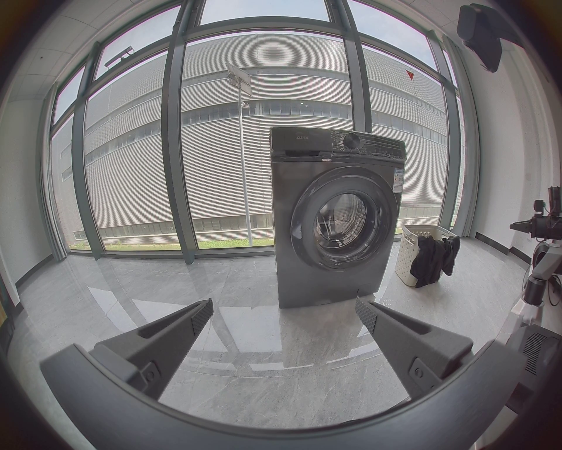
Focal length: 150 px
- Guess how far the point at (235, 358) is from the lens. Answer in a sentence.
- The distance between the lens and the point at (235, 358) is 49.0 cm.
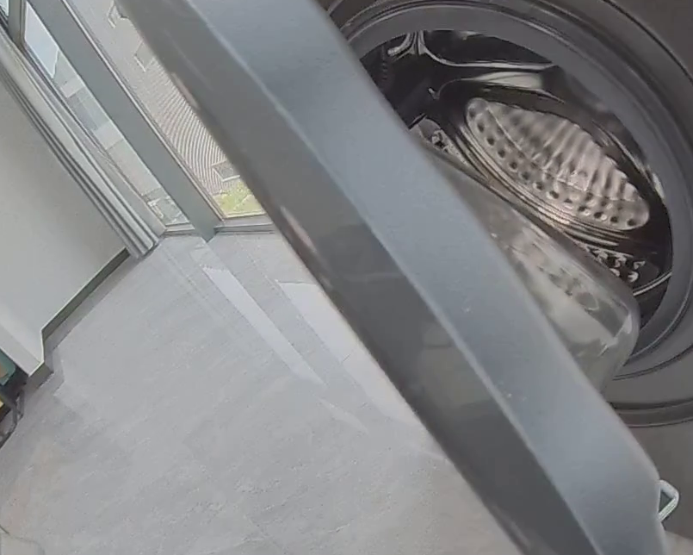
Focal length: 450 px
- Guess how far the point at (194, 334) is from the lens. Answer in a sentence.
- The distance between the lens and the point at (194, 334) is 172.1 cm.
